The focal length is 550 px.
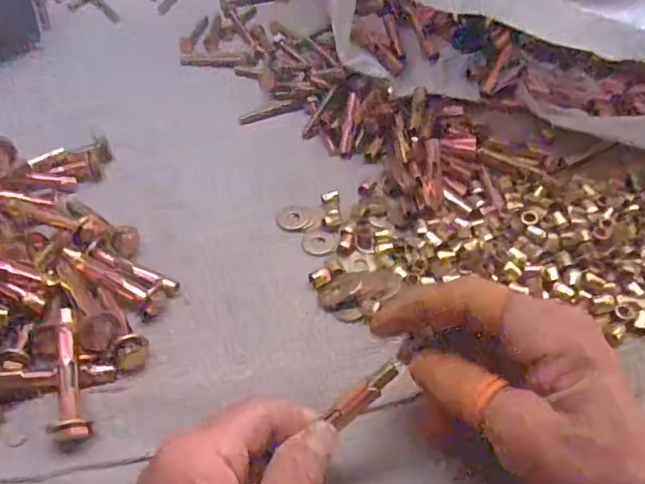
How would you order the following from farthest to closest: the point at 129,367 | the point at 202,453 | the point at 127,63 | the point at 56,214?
the point at 127,63
the point at 56,214
the point at 129,367
the point at 202,453

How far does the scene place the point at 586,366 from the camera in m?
0.20

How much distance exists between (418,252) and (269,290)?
92 millimetres

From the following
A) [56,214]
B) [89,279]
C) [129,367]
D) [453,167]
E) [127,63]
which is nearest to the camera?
[129,367]

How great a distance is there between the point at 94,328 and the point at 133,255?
6.6cm

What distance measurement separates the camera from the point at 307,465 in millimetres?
204

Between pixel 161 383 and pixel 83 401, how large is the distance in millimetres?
37

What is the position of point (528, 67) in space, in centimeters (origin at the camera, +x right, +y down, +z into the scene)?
(16.0, -13.5, 42.4)

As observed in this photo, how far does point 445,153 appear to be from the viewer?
1.239ft

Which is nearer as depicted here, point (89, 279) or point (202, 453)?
point (202, 453)

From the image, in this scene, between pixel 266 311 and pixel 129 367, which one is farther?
pixel 266 311

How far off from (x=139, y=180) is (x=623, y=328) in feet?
1.04

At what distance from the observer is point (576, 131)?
39.0 cm

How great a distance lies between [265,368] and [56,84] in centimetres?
32.1

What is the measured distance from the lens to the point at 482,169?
0.38 m

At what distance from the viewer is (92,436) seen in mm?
255

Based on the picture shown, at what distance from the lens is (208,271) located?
0.33 m

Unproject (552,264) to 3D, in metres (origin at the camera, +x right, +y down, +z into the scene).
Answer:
(0.131, 0.013, 0.312)

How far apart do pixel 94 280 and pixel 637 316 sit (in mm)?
299

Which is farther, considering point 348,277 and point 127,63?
point 127,63

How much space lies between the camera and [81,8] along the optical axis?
21.48 inches

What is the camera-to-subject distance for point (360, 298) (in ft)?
1.02

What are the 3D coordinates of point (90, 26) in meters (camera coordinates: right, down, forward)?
(-0.221, -0.205, 0.521)
